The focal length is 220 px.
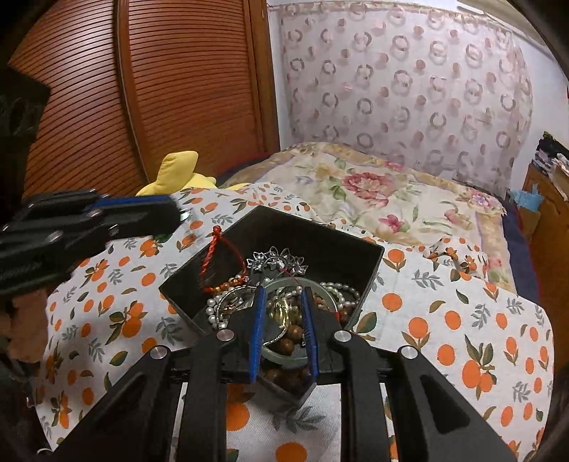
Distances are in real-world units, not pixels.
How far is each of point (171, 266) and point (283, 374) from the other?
18.4cm

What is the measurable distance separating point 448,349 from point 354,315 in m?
0.117

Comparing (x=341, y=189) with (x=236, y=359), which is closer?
(x=236, y=359)

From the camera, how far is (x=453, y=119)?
3.733ft

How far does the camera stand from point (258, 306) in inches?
3.91

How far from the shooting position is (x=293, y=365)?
0.132 meters

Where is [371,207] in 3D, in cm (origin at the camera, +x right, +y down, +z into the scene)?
(34.0, -12.6, 79.2)

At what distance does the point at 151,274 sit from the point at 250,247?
0.442 ft

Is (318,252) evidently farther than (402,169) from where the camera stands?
No

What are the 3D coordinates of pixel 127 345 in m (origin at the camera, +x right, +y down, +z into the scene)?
(-0.157, 0.107, 0.161)

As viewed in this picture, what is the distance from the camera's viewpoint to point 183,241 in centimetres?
27.7

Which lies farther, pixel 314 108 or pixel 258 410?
pixel 314 108

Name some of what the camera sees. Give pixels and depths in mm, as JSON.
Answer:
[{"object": "black box", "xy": [320, 242], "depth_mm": 192}]

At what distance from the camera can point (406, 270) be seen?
0.681 feet

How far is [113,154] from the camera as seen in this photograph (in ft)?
1.900

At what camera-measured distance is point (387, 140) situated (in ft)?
5.264

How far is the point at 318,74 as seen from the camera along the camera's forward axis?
5.054ft

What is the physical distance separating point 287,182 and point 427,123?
1405 millimetres
